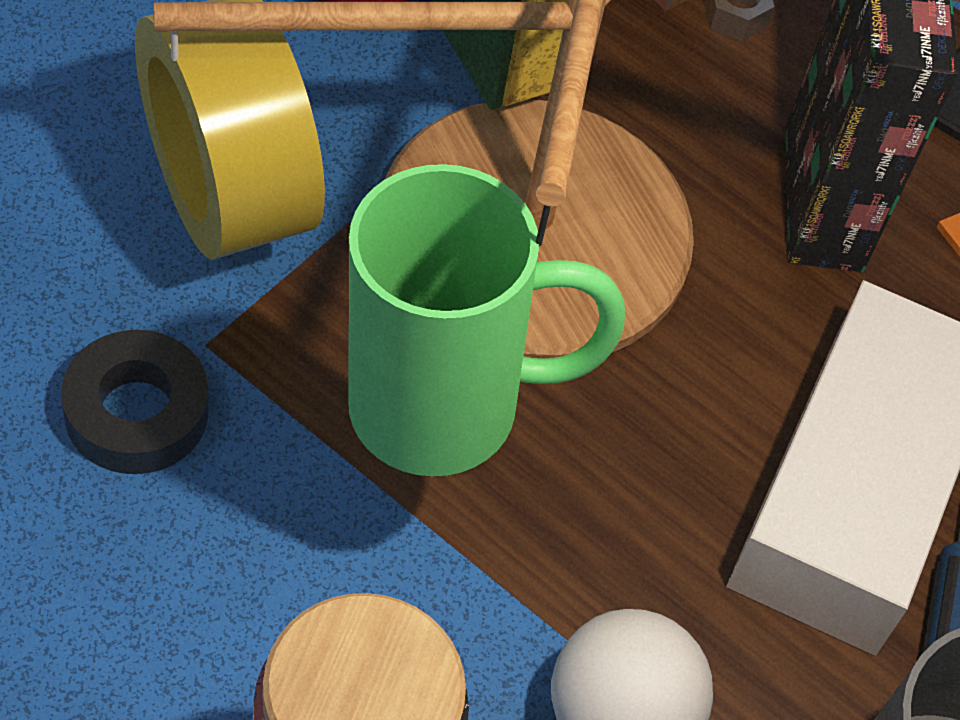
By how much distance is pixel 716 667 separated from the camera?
85.5 centimetres

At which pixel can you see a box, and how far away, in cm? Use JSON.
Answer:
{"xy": [862, 475], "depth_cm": 85.8}

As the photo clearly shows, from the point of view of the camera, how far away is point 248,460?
2.902ft

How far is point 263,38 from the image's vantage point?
2.748ft

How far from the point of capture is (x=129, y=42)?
1.009 metres

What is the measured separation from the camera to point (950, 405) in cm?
88.4

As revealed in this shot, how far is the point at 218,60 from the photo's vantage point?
82.9 cm

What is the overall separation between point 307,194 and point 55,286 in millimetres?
148

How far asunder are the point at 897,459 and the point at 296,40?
384 mm

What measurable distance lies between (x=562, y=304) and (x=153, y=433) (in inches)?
8.05

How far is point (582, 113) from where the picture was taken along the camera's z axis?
99.9 centimetres

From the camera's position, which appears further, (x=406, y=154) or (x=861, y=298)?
(x=406, y=154)

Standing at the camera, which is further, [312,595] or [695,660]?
[312,595]

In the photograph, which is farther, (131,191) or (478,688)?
(131,191)

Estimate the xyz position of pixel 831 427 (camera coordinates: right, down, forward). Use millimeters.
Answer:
(156, 30, 870)

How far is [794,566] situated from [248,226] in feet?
0.910

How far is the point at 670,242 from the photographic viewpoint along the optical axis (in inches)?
37.81

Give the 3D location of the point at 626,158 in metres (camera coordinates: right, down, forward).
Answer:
(0.074, -0.101, 0.986)
